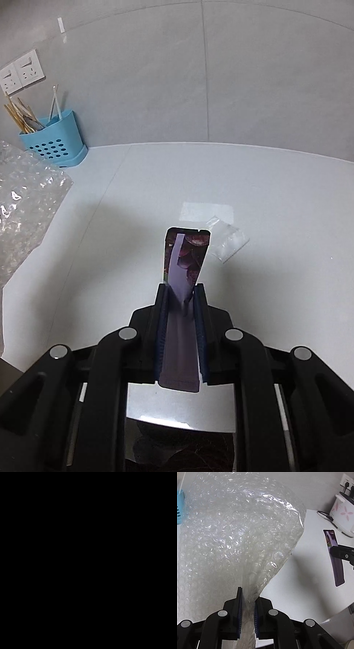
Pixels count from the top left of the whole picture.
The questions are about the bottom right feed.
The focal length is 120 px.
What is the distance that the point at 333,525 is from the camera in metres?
0.622

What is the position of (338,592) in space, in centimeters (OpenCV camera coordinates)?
(25.7, 10.5, 34.3)

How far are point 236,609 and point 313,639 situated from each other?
58 millimetres

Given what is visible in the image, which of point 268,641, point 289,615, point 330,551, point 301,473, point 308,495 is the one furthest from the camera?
point 308,495

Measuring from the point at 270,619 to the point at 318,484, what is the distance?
2.280 feet

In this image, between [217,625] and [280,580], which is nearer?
[217,625]

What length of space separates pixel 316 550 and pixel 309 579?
14.7 cm

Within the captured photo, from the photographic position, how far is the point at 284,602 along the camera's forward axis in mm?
289

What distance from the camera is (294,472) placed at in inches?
16.98

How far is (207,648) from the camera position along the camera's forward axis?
43 millimetres

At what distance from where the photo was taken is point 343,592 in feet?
1.139

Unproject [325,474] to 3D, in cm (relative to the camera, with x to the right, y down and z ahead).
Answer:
(35.0, -45.5, 45.9)

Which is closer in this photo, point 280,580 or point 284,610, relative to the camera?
point 284,610

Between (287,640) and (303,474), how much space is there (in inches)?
24.77

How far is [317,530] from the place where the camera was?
52.8 cm

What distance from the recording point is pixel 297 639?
66 mm

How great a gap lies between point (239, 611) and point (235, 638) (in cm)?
2.2

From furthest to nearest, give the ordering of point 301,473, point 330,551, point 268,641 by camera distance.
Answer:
point 301,473
point 268,641
point 330,551

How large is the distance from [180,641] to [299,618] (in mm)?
285

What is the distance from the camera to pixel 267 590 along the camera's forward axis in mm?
301

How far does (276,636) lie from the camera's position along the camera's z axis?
0.060 metres

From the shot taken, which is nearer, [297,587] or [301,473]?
[297,587]

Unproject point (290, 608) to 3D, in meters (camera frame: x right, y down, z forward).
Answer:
(0.067, 0.121, 0.283)
